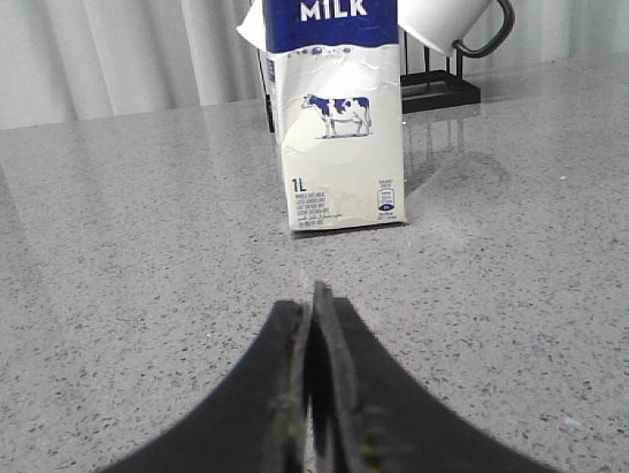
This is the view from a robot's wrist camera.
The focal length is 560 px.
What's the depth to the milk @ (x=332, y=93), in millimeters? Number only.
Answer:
317
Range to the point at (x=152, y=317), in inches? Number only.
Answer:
11.6
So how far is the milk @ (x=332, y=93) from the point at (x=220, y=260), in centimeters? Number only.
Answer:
12.0
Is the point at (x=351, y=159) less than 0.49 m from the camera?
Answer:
Yes.
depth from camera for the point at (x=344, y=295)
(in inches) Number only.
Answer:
11.5
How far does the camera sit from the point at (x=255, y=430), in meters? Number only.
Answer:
0.070
